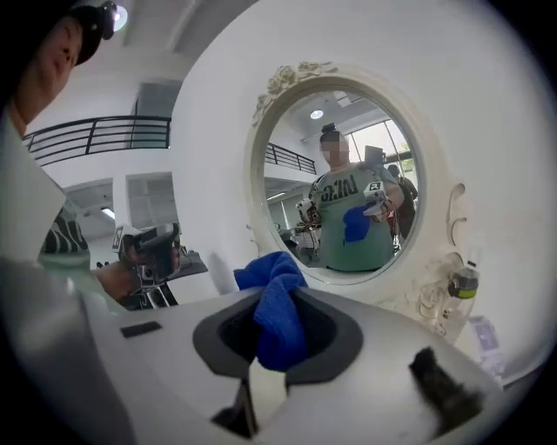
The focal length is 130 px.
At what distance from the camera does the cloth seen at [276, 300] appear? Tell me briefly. I'd estimate 81 millimetres.
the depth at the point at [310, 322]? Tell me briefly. I'd say 72 millimetres.
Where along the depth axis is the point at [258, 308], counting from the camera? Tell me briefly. 79 millimetres or so.
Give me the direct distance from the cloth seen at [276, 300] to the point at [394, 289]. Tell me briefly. Just about 317 millimetres.
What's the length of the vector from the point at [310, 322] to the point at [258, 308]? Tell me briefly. It comes to 36 millimetres.
